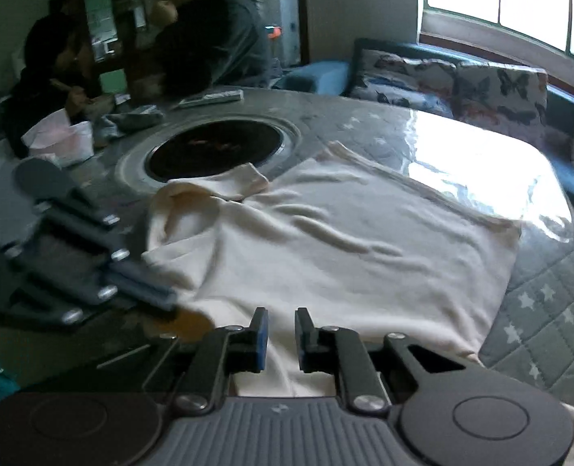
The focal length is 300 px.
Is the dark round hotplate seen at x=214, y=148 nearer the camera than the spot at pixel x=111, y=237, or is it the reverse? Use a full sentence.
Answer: From the camera's viewpoint, the closer of the dark round hotplate seen at x=214, y=148 and the spot at pixel x=111, y=237 is the spot at pixel x=111, y=237.
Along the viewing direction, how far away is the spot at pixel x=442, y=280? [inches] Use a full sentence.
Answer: The spot at pixel x=442, y=280 lies at roughly 9.6 inches from the camera.
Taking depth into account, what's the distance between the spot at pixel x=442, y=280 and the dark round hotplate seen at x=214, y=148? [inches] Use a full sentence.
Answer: distance from the spot at pixel x=442, y=280 to the dark round hotplate seen at x=214, y=148 is roughly 15.9 inches
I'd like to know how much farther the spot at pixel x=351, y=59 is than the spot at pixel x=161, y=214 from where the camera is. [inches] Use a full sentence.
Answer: Seen from the camera, the spot at pixel x=351, y=59 lies further off than the spot at pixel x=161, y=214 by about 59.0 inches.
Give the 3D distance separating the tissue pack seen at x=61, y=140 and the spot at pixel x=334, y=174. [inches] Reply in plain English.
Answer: Straight-line distance, the tissue pack seen at x=61, y=140 to the spot at pixel x=334, y=174: 20.0 inches.
